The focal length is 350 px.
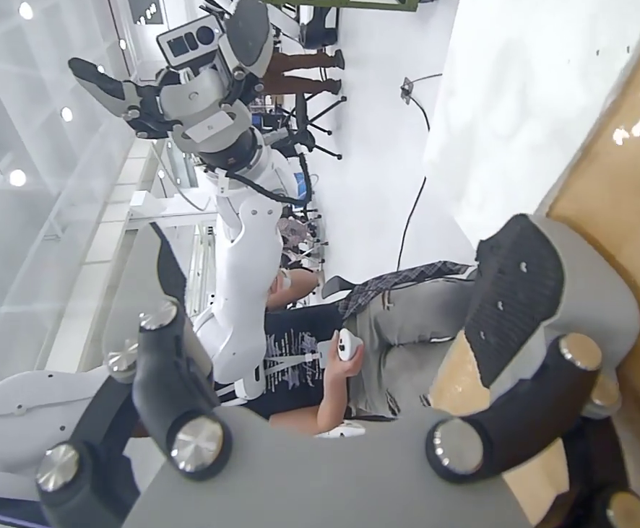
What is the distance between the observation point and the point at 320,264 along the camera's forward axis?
432.5 centimetres

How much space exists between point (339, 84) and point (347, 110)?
348 mm

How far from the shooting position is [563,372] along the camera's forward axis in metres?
0.062

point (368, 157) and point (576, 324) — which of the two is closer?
point (576, 324)

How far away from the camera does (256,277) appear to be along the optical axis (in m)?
0.483

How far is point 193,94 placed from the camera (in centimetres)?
27.7

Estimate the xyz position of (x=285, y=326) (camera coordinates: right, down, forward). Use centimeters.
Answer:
(-11.3, 19.5, 112.4)

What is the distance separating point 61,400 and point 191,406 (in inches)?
19.21

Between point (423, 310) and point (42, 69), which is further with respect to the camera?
point (42, 69)

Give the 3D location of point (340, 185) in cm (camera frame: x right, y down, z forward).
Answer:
(17.3, -73.6, 329.6)

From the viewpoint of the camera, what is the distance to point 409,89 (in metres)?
1.717

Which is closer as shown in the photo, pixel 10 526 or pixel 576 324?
pixel 576 324

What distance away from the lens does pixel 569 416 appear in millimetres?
60

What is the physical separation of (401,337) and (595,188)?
2.865 feet

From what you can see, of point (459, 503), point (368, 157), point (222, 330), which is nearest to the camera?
point (459, 503)

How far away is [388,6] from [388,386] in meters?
1.483

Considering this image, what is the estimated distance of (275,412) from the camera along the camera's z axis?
3.407 feet

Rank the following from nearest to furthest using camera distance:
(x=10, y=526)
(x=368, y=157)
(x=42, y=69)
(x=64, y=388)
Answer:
(x=10, y=526)
(x=64, y=388)
(x=368, y=157)
(x=42, y=69)

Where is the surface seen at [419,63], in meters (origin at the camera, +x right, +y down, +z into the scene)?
(0.489, -1.001, 1.576)

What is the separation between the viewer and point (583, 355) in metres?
0.063

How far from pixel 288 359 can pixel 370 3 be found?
1446 millimetres

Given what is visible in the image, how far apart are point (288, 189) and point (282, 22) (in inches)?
134.93

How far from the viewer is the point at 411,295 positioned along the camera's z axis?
0.889 metres
